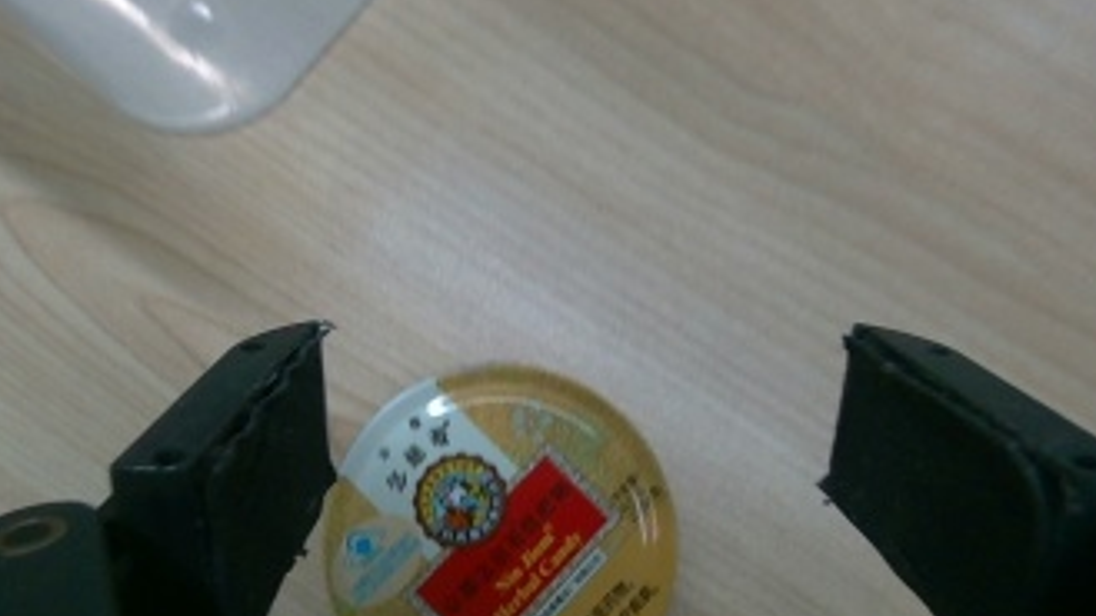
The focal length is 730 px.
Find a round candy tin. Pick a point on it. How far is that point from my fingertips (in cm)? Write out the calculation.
Where the fingertips would meet: pixel (575, 361), depth ≈ 11.2 cm
Round candy tin: pixel (501, 527), depth ≈ 14.0 cm
Ahead = object depth - fingertip depth = 14.0 - 11.2 = 2.8 cm
Right of the fingertips ≈ -1.2 cm
Down from the fingertips ≈ 3.4 cm
Total distance = √(ahead² + right² + down²) = √(2.8² + (-1.2)² + 3.4²) = 4.6 cm
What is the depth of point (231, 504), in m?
0.07
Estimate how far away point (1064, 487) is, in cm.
6.3
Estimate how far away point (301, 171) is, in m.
0.17
